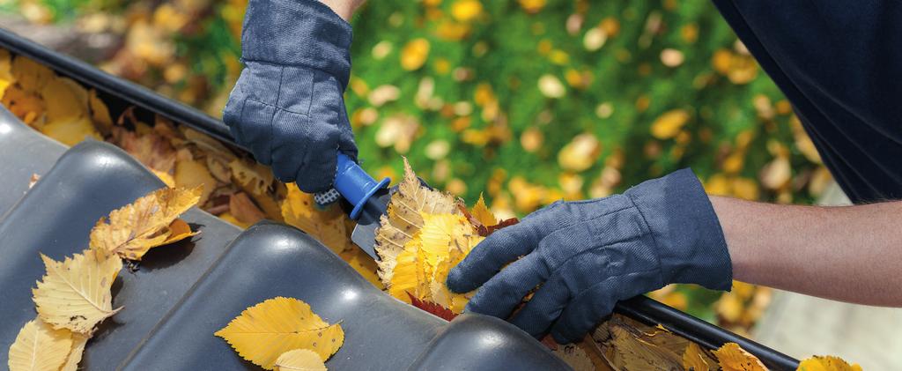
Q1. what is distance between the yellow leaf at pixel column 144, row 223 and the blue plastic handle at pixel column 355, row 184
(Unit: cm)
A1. 18.6 cm

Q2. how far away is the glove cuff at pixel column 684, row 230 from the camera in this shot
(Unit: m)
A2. 0.919 m

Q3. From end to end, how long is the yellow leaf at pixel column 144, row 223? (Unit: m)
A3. 0.100 m

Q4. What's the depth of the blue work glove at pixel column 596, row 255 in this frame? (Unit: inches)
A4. 36.1 in

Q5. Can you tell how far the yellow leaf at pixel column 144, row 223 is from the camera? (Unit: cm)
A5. 93.0 cm

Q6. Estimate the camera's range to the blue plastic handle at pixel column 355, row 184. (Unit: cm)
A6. 99.7 cm

